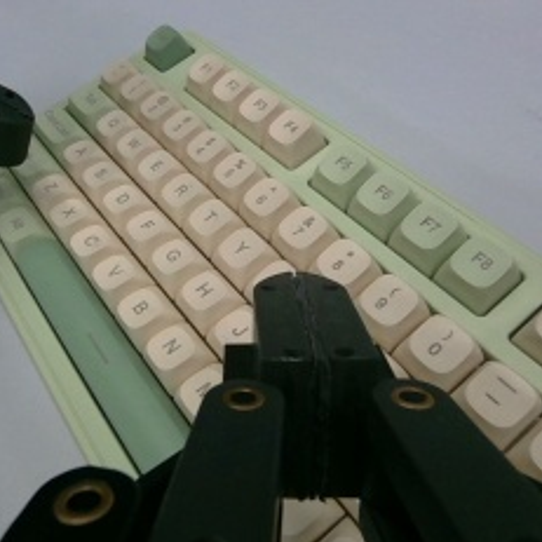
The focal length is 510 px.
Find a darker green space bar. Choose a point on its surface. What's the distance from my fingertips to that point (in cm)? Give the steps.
Where the fingertips would meet: pixel (290, 310), depth ≈ 11.2 cm
Darker green space bar: pixel (146, 418), depth ≈ 14.3 cm
Ahead = object depth − fingertip depth = 14.3 − 11.2 = 3.1 cm
Right of the fingertips ≈ -3.8 cm
Down from the fingertips ≈ 3.2 cm
Total distance = √(ahead² + right² + down²) = √(3.1² + (-3.8)² + 3.2²) = 5.9 cm
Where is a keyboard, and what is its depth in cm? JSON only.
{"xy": [191, 188], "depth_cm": 18.7}
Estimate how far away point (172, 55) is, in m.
0.237
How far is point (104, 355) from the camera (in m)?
0.155
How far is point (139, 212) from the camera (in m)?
0.189
